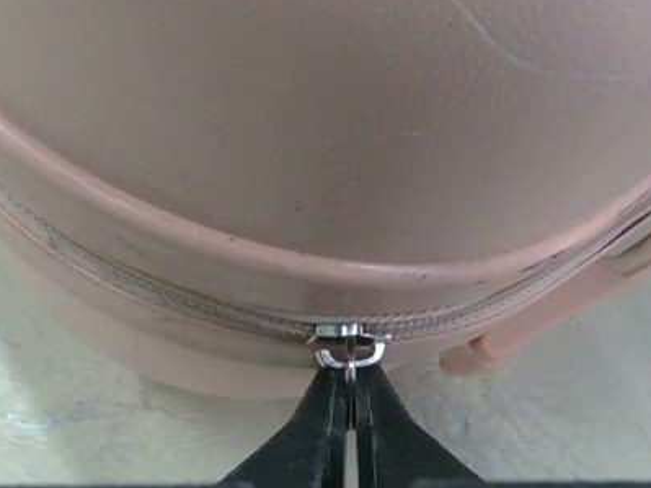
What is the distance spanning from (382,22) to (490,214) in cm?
4.0

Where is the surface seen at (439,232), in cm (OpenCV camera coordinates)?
(1.7, -0.2, 10.4)

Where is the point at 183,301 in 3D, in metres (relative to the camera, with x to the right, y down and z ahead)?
(-0.024, 0.010, 0.120)

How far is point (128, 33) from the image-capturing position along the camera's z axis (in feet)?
0.261

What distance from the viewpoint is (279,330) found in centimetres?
12.8

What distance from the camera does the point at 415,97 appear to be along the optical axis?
0.082 metres

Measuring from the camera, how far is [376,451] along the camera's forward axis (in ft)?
0.303

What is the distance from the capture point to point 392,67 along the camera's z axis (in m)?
0.078

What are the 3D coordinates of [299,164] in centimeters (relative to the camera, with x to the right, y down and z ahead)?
(-0.3, -1.0, 9.1)

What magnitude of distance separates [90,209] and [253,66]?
0.121 ft

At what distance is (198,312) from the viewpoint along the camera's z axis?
0.124 meters

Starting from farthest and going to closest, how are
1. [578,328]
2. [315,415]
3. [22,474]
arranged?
[578,328]
[22,474]
[315,415]

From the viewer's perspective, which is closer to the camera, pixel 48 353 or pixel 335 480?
pixel 335 480

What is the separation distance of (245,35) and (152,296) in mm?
58

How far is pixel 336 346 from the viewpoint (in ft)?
0.428

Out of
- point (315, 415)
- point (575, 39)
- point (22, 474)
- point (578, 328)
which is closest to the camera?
point (575, 39)

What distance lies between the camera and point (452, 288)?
11.8 centimetres

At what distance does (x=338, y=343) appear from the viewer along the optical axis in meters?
0.130

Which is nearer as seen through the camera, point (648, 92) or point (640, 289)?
point (648, 92)

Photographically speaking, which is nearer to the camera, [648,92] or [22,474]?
[648,92]

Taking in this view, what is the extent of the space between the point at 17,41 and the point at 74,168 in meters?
0.019

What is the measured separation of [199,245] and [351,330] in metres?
0.036

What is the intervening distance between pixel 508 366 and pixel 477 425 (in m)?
0.029
